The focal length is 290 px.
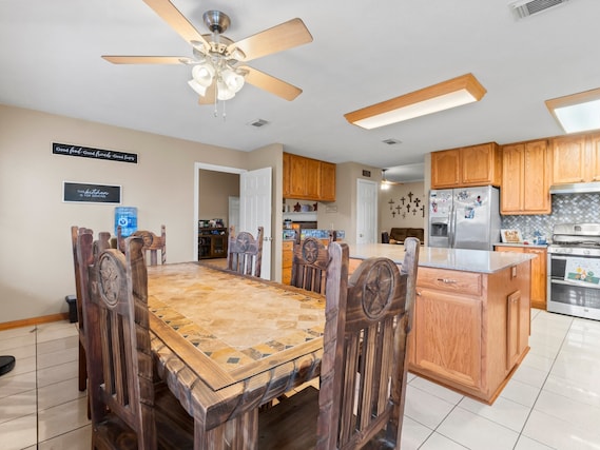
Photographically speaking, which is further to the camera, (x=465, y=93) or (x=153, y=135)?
(x=153, y=135)

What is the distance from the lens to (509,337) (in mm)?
2190

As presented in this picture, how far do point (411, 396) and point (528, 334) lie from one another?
61.8 inches

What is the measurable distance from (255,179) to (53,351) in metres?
3.32

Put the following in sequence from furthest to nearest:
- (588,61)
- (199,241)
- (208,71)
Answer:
(199,241) → (588,61) → (208,71)

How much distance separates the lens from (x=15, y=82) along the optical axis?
270 cm

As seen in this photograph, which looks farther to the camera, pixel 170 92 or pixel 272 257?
pixel 272 257

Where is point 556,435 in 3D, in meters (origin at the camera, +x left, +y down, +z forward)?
(-1.46, 1.20, 1.64)

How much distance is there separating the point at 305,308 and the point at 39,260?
3.66 m

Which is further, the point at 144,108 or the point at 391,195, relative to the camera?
the point at 391,195

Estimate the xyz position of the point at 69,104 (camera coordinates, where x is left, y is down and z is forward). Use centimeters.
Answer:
(250, -130, 318)

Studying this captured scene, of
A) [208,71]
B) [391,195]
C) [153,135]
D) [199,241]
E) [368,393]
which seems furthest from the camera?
[391,195]

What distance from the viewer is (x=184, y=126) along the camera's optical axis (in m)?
3.91

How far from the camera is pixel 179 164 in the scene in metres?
4.44

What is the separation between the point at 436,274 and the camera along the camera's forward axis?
2.11m

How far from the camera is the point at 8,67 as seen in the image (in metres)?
2.44

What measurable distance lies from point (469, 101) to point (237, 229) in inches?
275

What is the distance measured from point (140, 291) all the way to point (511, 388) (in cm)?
263

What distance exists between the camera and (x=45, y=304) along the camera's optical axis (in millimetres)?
3440

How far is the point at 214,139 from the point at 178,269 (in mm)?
2692

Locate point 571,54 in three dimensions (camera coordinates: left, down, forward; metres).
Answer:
(-2.01, -1.26, 2.14)

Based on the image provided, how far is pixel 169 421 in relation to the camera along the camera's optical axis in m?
1.04

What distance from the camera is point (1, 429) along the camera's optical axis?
1678 millimetres
